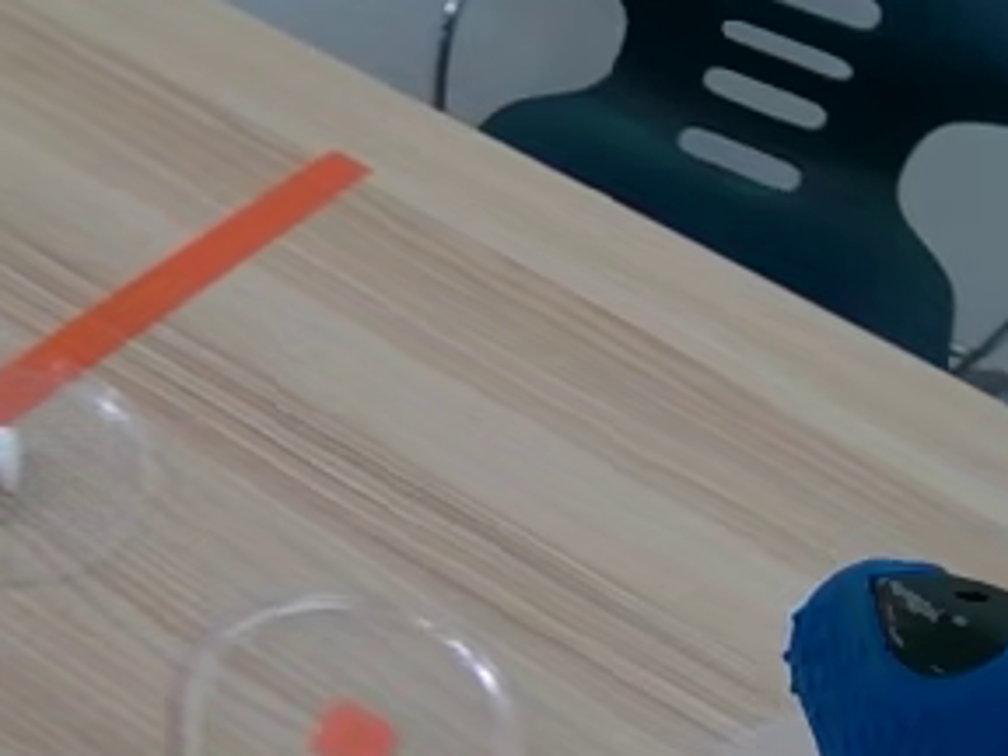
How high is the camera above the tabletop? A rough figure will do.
about 12 inches

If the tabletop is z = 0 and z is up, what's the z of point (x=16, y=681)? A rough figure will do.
about 0 inches

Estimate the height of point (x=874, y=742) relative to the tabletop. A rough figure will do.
about 9 inches

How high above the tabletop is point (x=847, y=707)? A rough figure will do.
about 9 inches

